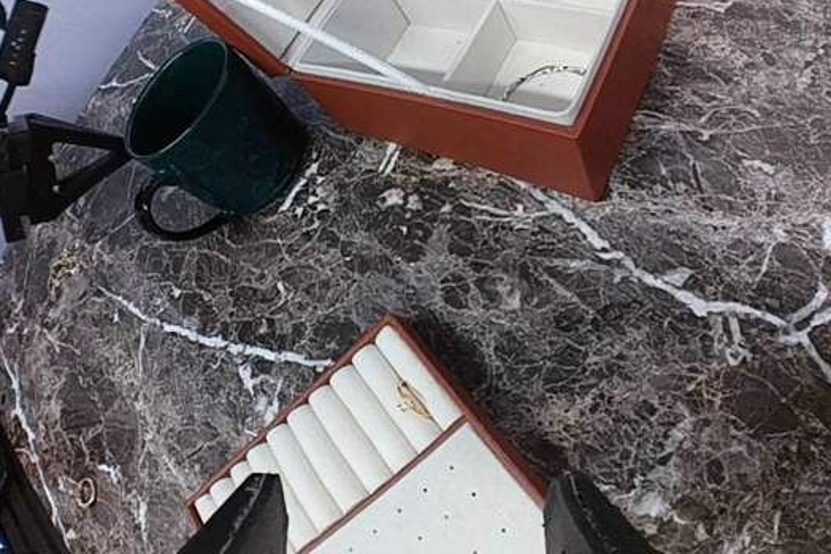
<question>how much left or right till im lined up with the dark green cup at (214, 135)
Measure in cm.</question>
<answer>Roughly 11.0 cm to the left.</answer>
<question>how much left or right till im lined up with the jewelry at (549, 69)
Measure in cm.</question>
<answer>Roughly 7.3 cm to the right.</answer>
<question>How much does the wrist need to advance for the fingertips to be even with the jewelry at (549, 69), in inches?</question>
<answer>Roughly 9.1 in ahead of the tips.</answer>
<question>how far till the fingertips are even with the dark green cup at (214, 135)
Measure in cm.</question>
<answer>Something like 21.2 cm.</answer>
